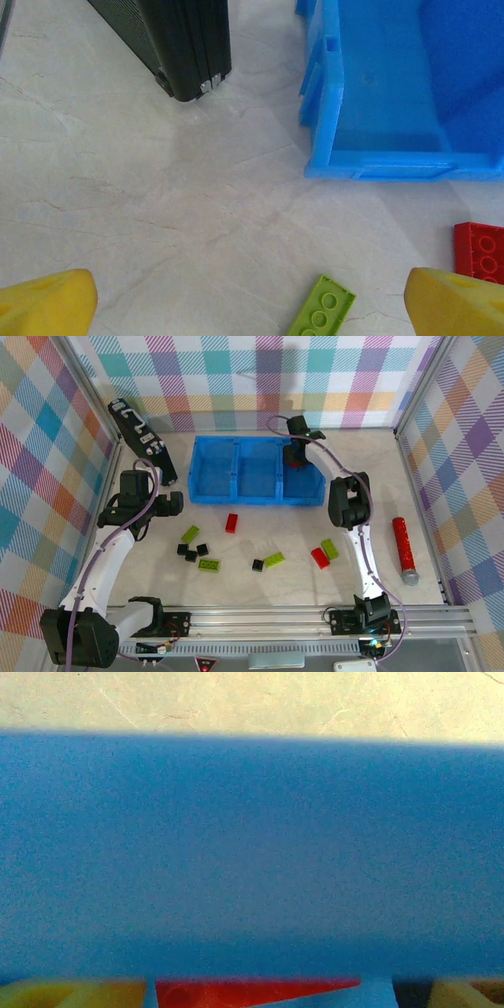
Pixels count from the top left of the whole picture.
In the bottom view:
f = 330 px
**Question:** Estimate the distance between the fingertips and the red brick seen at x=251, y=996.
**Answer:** 13 millimetres

